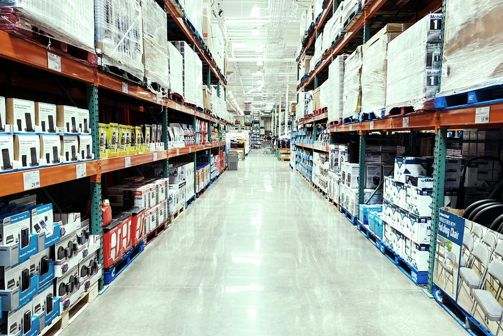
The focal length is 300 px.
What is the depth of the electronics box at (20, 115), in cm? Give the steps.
Edges: (20, 99), (20, 132)
Real size ≈ 20.5 cm
Size in pixels = 132 − 99 = 33 px
Depth = focal length × real size / size in pixels = 300 × 20.5 / 33 = 186.4 cm
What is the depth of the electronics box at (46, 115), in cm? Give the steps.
Edges: (45, 102), (45, 132)
Real size ≈ 20.4 cm
Size in pixels = 132 − 102 = 30 px
Depth = focal length × real size / size in pixels = 300 × 20.4 / 30 = 204.0 cm
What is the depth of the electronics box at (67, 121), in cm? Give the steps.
Edges: (66, 105), (66, 133)
Real size ≈ 21.0 cm
Size in pixels = 133 − 105 = 28 px
Depth = focal length × real size / size in pixels = 300 × 21.0 / 28 = 225.0 cm
